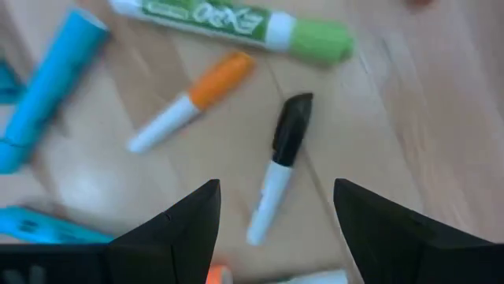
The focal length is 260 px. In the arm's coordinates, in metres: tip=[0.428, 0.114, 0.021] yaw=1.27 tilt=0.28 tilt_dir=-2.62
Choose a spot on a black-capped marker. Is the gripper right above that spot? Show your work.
Black-capped marker: pixel (280, 161)
Going straight down, the gripper lands at: (282, 172)
Offset right in the image: about -0.002 m
Offset up in the image: about 0.006 m
Image right, in the arm's axes = (cos(yaw), sin(yaw)) = (cos(1.27), sin(1.27)) = (0.296, 0.955)
Image up, in the arm's axes = (-sin(yaw), cos(yaw)) = (-0.955, 0.296)
Move = offset right * image right + offset up * image up = -0.002 * (0.296, 0.955) + 0.006 * (-0.955, 0.296) = (-0.006, 0.000) m
Target = tip + move = (0.428, 0.114) + (-0.006, 0.000) = (0.422, 0.114) m
Distance to move = sqrt((-0.006)^2 + 0.000^2) = 0.006 m
Lined up (within 0.02 m)? 0.006 < 0.02, so yes
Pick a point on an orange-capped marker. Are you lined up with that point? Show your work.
Orange-capped marker: pixel (193, 99)
Going straight down, the gripper lands at: (282, 172)
Offset right in the image: about -0.048 m
Offset up in the image: about 0.036 m
Image right, in the arm's axes = (cos(yaw), sin(yaw)) = (cos(1.27), sin(1.27)) = (0.296, 0.955)
Image up, in the arm's axes = (-sin(yaw), cos(yaw)) = (-0.955, 0.296)
Move = offset right * image right + offset up * image up = -0.048 * (0.296, 0.955) + 0.036 * (-0.955, 0.296) = (-0.049, -0.035) m
Target = tip + move = (0.428, 0.114) + (-0.049, -0.035) = (0.379, 0.079) m
Distance to move = sqrt((-0.049)^2 + (-0.035)^2) = 0.060 m
Lined up (within 0.02 m)? 0.060 >= 0.02, so no
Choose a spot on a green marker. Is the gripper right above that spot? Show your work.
Green marker: pixel (235, 22)
Going straight down, the gripper lands at: (282, 172)
Offset right in the image: about -0.022 m
Offset up in the image: about 0.072 m
Image right, in the arm's axes = (cos(yaw), sin(yaw)) = (cos(1.27), sin(1.27)) = (0.296, 0.955)
Image up, in the arm's axes = (-sin(yaw), cos(yaw)) = (-0.955, 0.296)
Move = offset right * image right + offset up * image up = -0.022 * (0.296, 0.955) + 0.072 * (-0.955, 0.296) = (-0.075, 0.000) m
Target = tip + move = (0.428, 0.114) + (-0.075, 0.000) = (0.353, 0.114) m
Distance to move = sqrt((-0.075)^2 + 0.000^2) = 0.075 m
Lined up (within 0.02 m)? 0.075 >= 0.02, so no
